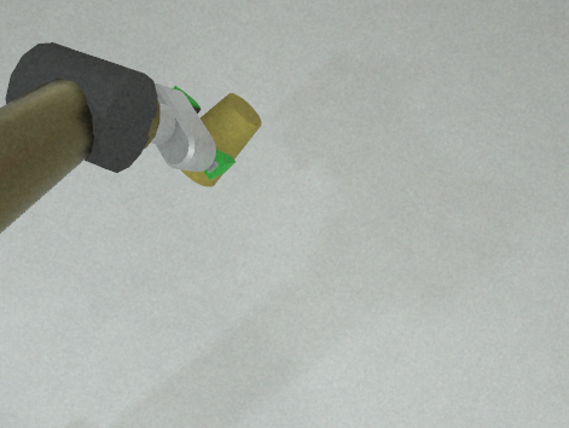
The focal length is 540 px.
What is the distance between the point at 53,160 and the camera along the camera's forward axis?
412 mm

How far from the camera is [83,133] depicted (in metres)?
0.454

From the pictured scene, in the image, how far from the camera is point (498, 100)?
3.879ft

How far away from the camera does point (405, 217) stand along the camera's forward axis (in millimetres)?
937

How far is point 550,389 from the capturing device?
2.518ft

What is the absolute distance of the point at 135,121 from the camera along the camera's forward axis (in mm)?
521

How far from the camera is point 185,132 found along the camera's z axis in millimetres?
606

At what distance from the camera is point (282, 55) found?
47.80 inches
